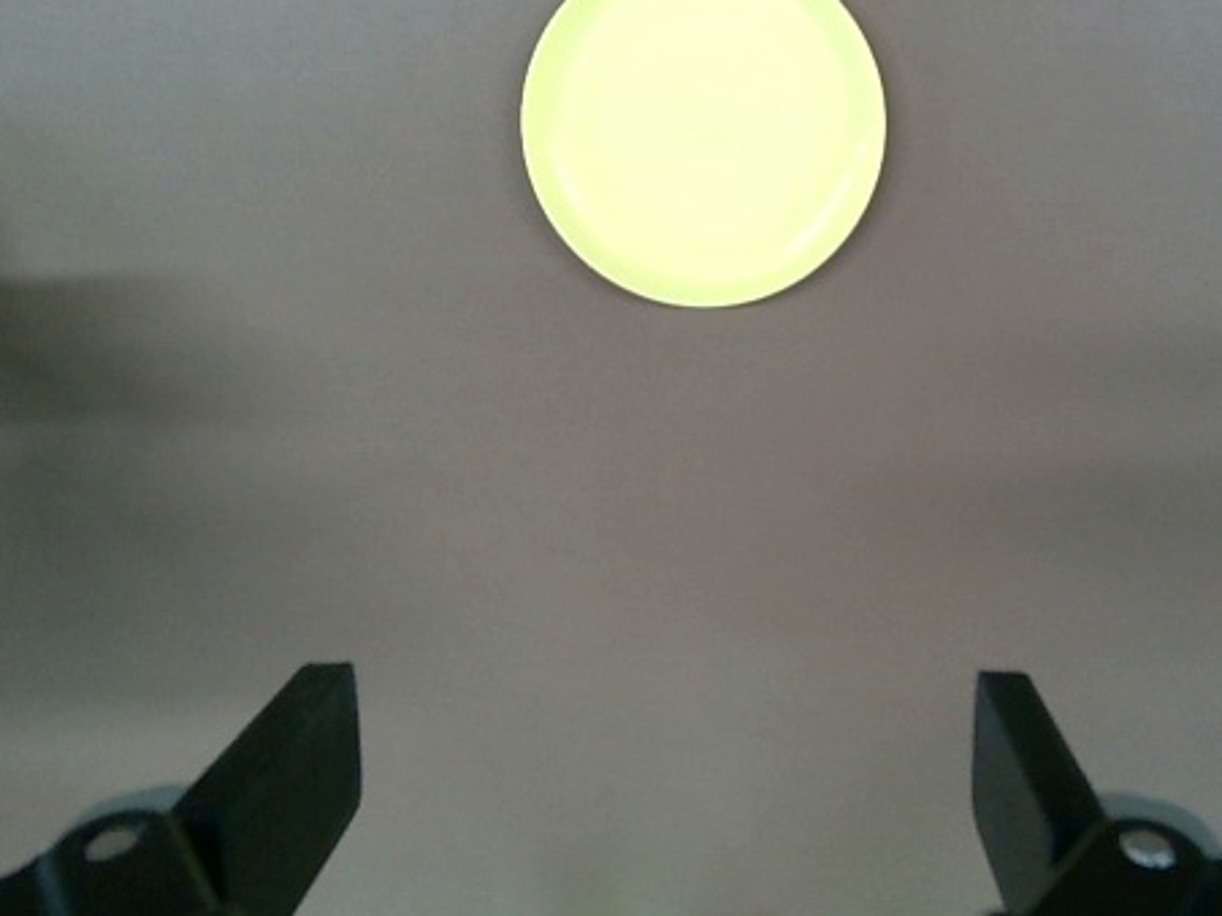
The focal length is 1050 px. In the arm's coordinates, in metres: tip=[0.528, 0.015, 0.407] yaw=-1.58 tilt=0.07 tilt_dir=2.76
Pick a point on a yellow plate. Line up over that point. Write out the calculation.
Yellow plate: pixel (700, 120)
Where the gripper would land: (737, 293)
Gap right in the picture ~ -0.019 m
Gap up in the picture ~ 0.090 m
Picture right, in the arm's axes = (cos(yaw), sin(yaw)) = (cos(-1.58), sin(-1.58)) = (-0.009, -1.000)
Picture up, in the arm's axes = (-sin(yaw), cos(yaw)) = (1.000, -0.009)
Move = gap right * picture right + gap up * picture up = -0.019 * (-0.009, -1.000) + 0.090 * (1.000, -0.009) = (0.090, 0.018) m
Goal = tip + move = (0.528, 0.015) + (0.090, 0.018) = (0.618, 0.033) m
Length of the move = sqrt(0.090**2 + 0.018**2) = 0.092 m
Lined up before the move (within 0.02 m)? 0.092 >= 0.02, so no
